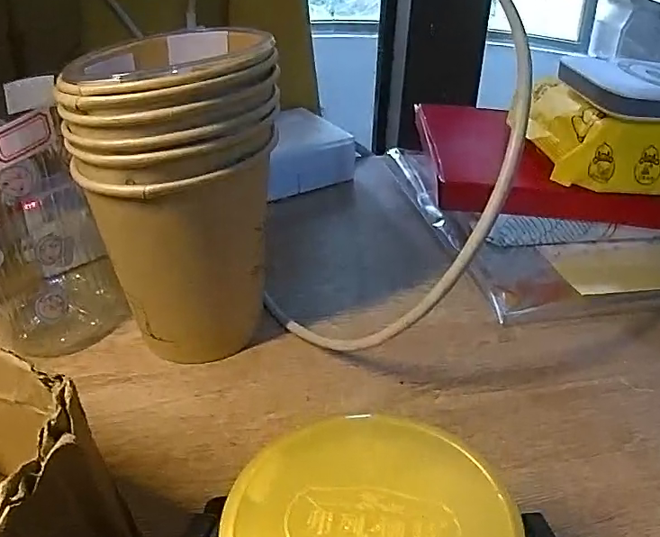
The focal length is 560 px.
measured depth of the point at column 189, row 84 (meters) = 0.143
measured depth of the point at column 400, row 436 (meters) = 0.108
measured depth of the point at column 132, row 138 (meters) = 0.148
